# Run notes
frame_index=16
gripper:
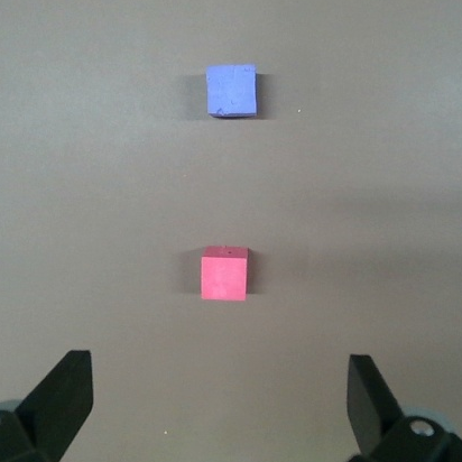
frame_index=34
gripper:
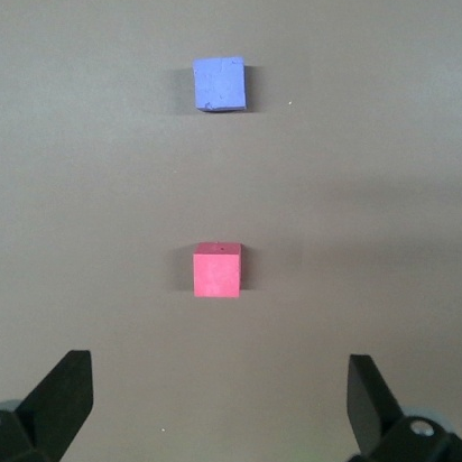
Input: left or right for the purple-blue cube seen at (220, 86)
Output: Left.
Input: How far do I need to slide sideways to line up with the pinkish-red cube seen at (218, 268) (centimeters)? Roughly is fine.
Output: 3 cm left.
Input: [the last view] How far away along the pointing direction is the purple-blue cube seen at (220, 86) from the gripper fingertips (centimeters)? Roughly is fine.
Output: 38 cm.
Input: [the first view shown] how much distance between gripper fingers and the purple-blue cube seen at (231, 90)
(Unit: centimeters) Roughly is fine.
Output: 43 cm.
